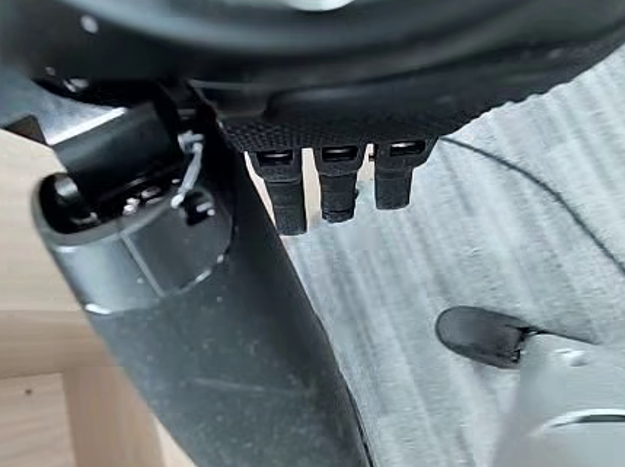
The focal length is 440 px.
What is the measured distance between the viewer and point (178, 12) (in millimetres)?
48

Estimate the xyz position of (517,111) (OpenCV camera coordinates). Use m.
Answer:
(0.278, -0.165, 0.635)

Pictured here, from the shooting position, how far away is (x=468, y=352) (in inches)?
22.84

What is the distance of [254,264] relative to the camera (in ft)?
0.24

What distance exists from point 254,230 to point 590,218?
0.61 meters

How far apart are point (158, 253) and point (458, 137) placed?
2.160ft

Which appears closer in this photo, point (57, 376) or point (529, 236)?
point (529, 236)

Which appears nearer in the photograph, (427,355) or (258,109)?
(258,109)

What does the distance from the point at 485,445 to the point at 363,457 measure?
538mm

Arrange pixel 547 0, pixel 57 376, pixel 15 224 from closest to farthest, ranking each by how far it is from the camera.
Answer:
pixel 547 0 < pixel 15 224 < pixel 57 376

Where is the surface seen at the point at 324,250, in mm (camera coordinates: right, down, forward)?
(18, 29, 713)

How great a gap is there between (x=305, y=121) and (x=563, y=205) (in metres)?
0.61

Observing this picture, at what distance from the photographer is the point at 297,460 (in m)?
0.10

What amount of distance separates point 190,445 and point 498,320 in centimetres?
54.4

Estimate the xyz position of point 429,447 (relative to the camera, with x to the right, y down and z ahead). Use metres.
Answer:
(0.157, 0.290, 0.590)

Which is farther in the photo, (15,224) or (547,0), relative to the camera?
(15,224)

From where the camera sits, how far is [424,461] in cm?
58.8

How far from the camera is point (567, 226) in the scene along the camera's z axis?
1.899ft

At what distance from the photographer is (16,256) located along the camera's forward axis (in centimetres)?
34.7

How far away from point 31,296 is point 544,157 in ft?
2.06

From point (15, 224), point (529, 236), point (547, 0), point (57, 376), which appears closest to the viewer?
point (547, 0)

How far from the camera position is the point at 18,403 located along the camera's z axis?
26.64 inches

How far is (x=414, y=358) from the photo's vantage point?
62.0cm
